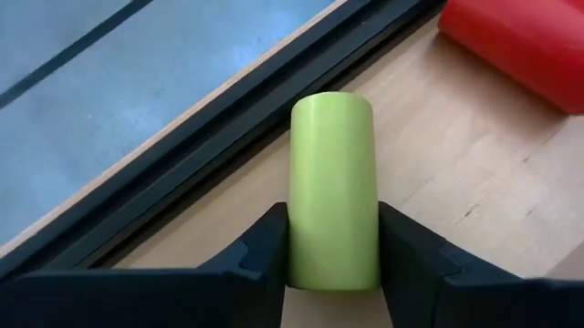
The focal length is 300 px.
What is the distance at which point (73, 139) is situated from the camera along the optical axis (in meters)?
1.057

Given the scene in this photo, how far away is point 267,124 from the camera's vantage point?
0.110 meters

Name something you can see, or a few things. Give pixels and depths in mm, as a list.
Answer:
- yellow-green cylinder (332,190): 86 mm
- black frame rail (182,173): 106 mm
- red cylinder (520,46): 97 mm

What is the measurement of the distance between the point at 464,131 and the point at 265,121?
0.073 meters

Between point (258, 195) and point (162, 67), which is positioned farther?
point (162, 67)

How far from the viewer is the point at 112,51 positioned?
114.9 centimetres

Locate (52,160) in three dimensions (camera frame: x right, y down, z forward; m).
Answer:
(-0.863, -0.023, 1.041)

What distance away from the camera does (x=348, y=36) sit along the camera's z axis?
112mm

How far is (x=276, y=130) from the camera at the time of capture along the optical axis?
0.115 metres

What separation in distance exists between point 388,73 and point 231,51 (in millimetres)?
1078

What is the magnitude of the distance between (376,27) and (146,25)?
52.21 inches

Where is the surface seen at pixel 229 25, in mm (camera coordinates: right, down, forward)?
(-250, -541, 1124)

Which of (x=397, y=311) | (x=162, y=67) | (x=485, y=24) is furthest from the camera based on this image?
(x=162, y=67)

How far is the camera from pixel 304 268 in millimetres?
83

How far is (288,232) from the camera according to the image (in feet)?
0.298

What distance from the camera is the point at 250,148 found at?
114mm

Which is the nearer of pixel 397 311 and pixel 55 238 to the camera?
pixel 397 311

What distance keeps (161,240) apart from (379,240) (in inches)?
3.05
